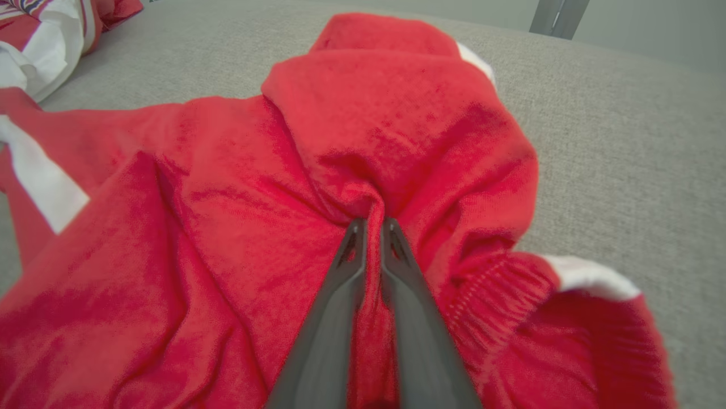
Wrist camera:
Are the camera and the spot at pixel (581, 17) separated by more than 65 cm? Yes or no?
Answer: no
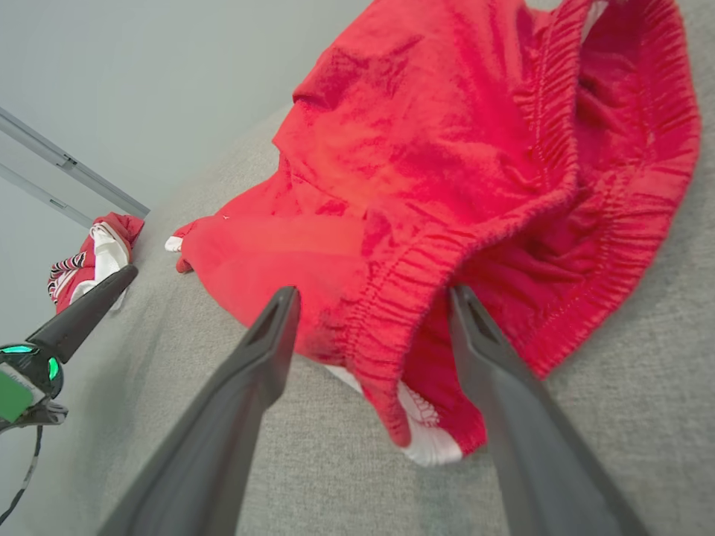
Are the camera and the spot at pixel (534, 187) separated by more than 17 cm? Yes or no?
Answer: no
